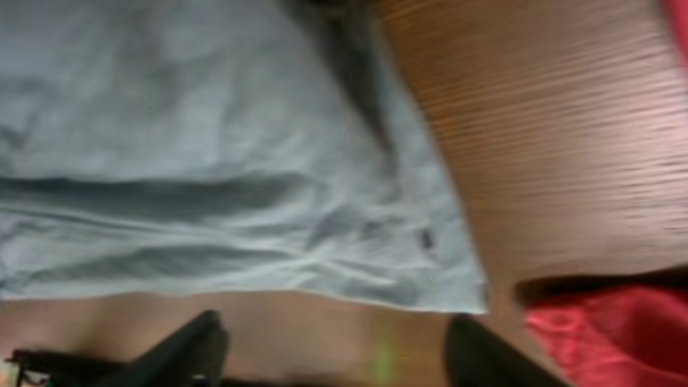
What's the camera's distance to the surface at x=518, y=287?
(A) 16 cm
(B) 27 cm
A
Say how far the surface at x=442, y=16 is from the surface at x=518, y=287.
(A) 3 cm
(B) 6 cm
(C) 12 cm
C
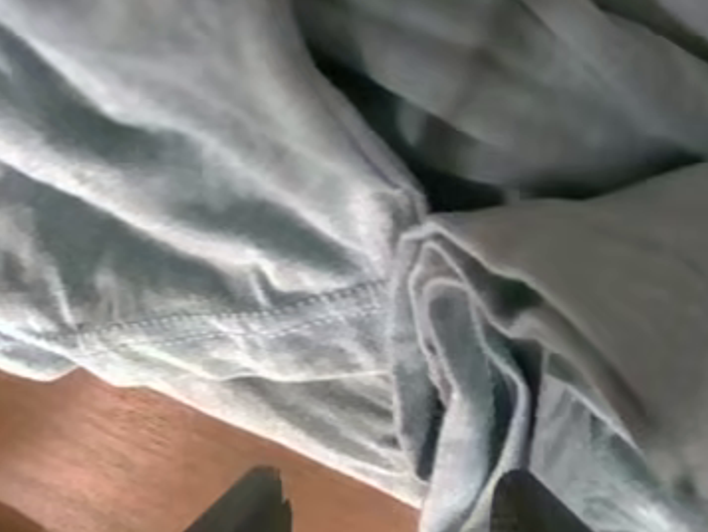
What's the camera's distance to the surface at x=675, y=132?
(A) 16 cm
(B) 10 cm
B
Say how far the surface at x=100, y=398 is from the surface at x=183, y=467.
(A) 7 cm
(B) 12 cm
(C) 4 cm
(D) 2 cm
C
